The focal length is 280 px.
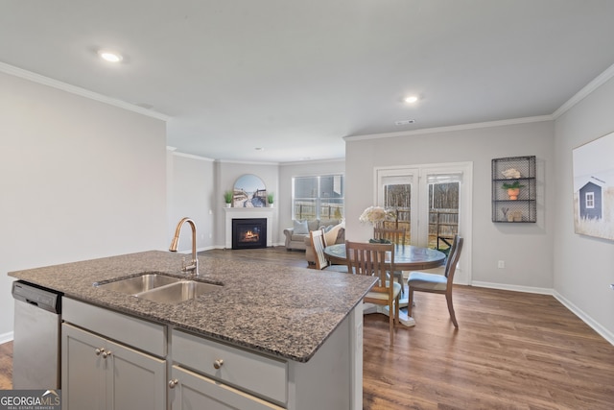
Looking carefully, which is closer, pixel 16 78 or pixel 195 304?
pixel 195 304

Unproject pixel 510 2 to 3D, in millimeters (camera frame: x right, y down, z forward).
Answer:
(1266, -1258, 1766)

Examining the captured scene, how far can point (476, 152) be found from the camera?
174 inches

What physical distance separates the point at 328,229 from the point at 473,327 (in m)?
4.22

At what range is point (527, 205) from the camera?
4.12 metres

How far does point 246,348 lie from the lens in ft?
3.18

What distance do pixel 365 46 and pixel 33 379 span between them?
3.14m

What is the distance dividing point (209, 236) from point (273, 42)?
6659 millimetres

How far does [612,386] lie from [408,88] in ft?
9.73

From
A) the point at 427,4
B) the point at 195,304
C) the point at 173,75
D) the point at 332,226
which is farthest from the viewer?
the point at 332,226

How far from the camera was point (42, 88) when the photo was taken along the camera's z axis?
2820 mm

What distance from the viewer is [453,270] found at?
2.88 metres

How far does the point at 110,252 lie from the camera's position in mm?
3430

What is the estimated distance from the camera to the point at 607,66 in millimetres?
2586

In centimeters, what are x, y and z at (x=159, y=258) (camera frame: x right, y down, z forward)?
(-116, 42, 225)

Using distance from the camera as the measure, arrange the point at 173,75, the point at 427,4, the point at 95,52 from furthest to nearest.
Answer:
the point at 173,75
the point at 95,52
the point at 427,4

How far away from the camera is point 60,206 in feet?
9.70

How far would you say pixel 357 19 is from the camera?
6.38ft

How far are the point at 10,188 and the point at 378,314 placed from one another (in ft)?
13.0

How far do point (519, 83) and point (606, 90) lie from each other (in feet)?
2.47

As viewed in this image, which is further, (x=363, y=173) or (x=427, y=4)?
(x=363, y=173)

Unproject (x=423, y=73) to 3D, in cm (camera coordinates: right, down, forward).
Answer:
(112, -126, 272)

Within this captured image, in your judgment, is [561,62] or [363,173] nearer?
[561,62]
